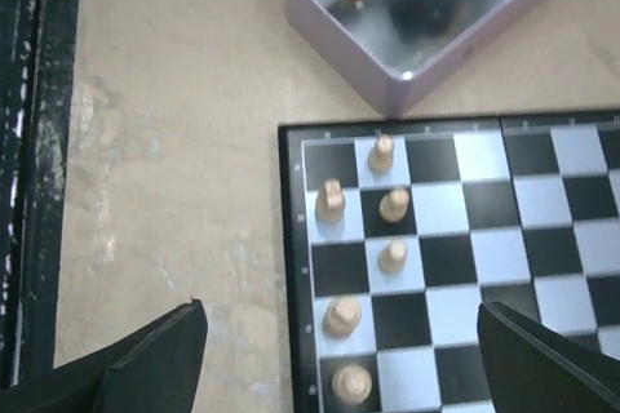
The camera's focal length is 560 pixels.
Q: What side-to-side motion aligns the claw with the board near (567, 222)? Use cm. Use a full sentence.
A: With respect to the gripper tips, the lateral displacement of the board near (567, 222) is 13.7 cm to the right.
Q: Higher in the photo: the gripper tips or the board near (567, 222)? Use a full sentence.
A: In the photo, the board near (567, 222) appears higher than the gripper tips.
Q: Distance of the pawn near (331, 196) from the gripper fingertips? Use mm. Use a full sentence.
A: Measured from the fingertips, the pawn near (331, 196) is 154 mm away.
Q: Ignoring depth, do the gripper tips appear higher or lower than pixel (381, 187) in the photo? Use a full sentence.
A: The gripper tips are lower in the photo.
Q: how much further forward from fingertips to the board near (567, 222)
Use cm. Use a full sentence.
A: Along the tool axis, the board near (567, 222) sits beyond the tool tip by 14.8 cm.
